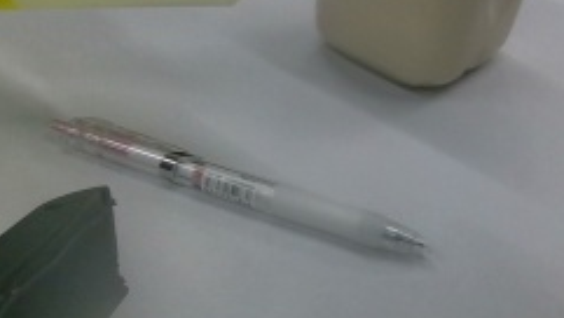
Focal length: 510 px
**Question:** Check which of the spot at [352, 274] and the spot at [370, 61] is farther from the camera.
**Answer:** the spot at [370, 61]

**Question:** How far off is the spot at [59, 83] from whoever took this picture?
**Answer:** 23.2 cm

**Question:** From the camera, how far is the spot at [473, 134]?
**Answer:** 21.3 cm

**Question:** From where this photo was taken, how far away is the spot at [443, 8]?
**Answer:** 20.2 cm

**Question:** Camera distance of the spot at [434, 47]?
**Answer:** 21.4 cm

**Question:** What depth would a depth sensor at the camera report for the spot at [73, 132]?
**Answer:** 19.4 cm

